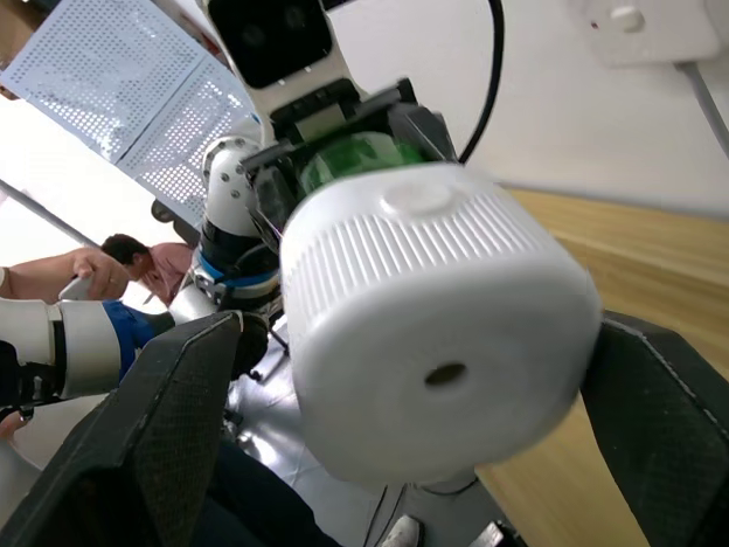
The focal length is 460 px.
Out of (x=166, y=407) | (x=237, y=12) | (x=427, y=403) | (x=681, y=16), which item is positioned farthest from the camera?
(x=681, y=16)

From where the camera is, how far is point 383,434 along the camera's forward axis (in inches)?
3.56

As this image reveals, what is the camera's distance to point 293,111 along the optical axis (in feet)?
0.612

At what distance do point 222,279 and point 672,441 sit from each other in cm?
30.2

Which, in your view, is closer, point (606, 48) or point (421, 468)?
point (421, 468)

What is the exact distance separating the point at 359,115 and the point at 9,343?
24.9 cm

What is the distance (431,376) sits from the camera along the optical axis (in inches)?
3.30

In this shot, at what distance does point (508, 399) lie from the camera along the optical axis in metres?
0.090

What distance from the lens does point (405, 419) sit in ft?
0.291

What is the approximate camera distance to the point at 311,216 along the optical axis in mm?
96

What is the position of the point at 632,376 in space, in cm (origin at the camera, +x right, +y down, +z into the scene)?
(4.4, 1.7, 7.5)

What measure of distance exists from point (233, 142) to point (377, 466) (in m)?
0.235

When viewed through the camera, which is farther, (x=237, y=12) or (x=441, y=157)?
(x=237, y=12)

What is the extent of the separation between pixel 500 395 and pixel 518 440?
1.5 centimetres

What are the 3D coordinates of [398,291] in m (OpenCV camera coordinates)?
(0.005, 0.003, 0.071)

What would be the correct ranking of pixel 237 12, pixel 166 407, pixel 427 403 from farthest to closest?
pixel 237 12 → pixel 427 403 → pixel 166 407

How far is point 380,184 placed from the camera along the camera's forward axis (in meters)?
0.094

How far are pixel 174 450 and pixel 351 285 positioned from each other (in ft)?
0.118

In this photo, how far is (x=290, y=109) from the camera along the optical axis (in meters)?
0.188

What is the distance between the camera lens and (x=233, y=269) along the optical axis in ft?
1.064

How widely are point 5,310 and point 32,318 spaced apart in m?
0.015

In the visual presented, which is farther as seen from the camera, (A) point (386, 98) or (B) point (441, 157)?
(A) point (386, 98)

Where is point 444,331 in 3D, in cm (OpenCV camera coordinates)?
(1.3, 1.0, 7.5)
